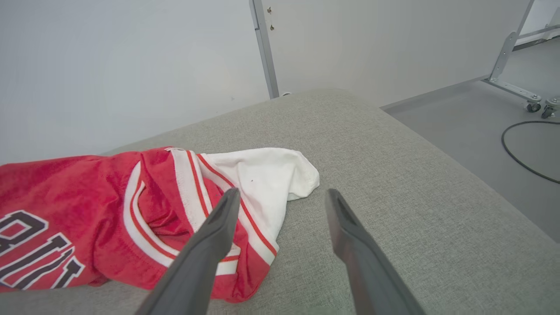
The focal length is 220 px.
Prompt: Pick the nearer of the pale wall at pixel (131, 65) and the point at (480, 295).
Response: The point at (480, 295)

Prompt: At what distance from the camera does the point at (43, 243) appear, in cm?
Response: 16.1 cm

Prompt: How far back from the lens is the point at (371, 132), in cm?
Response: 29.3 cm

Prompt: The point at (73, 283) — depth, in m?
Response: 0.157 m

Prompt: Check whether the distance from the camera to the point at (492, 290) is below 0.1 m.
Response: No

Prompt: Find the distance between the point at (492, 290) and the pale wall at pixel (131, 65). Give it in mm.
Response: 633 mm

